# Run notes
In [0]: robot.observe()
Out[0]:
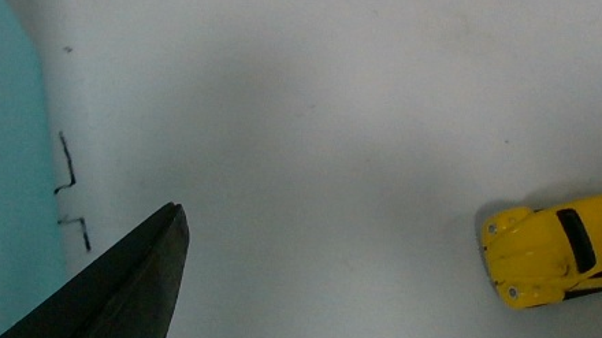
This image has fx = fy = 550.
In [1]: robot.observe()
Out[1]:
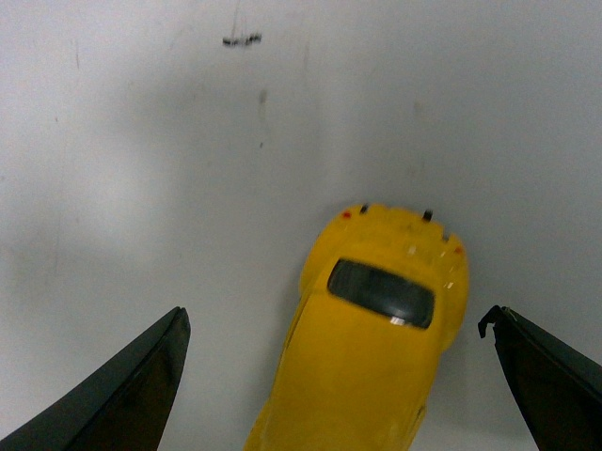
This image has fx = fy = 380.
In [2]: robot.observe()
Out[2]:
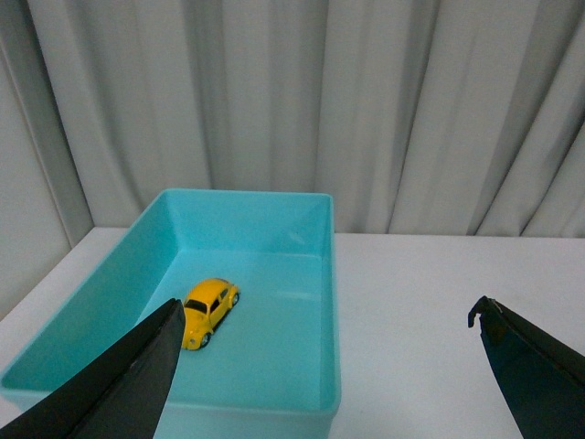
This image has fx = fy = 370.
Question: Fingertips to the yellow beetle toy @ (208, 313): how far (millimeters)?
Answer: 302 mm.

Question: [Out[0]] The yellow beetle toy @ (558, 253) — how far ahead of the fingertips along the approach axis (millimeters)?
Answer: 107 mm.

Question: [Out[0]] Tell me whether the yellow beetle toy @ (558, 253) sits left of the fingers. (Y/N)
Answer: N.

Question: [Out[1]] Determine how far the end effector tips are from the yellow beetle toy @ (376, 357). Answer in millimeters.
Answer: 21 mm.

